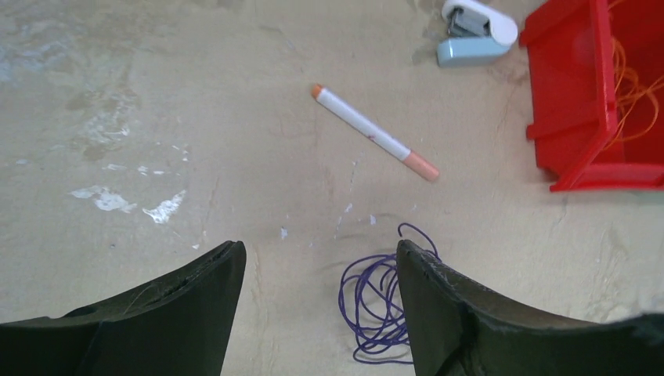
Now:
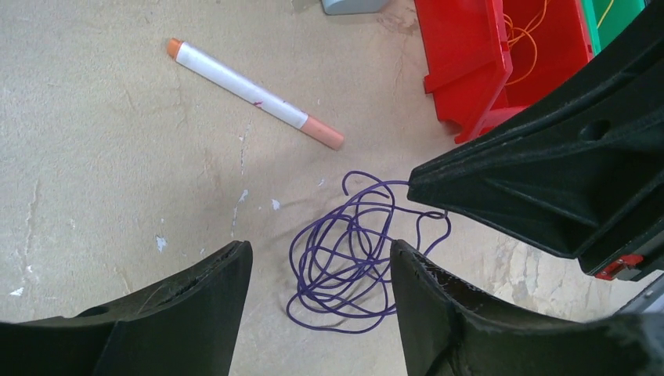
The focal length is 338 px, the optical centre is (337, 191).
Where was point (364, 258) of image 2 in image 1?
hidden
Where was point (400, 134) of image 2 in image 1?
[495, 175]
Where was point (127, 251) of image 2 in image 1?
[261, 234]
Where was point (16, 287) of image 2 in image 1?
[196, 243]
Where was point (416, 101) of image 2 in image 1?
[516, 147]
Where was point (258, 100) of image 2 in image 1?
[372, 134]
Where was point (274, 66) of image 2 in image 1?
[389, 107]
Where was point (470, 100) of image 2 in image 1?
[570, 152]
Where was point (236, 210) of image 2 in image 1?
[341, 218]
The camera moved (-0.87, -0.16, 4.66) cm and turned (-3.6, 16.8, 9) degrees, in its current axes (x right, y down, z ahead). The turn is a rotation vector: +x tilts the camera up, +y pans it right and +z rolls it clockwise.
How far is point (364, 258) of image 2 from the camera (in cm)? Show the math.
Same point in image 1: hidden, so can't triangulate
Estimated depth ≈ 25.2 cm
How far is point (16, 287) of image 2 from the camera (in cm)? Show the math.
Same point in image 1: (196, 243)
Lens distortion: small
Without the rotation = (196, 243) rotated by (3.6, -16.8, -9) degrees = (73, 263)
Disparity in x = 73 - 16 = 57 px
Pixels from centre = 73 - 337 = -264 px
Depth = (focal length * move right - pixels from centre * move ahead) / disparity = (338 * (-0.87) - (-264) * 4.66) / 57 = (-294.06 - (-1230.24)) / 57 = 936.18 / 57 = 16.4 cm
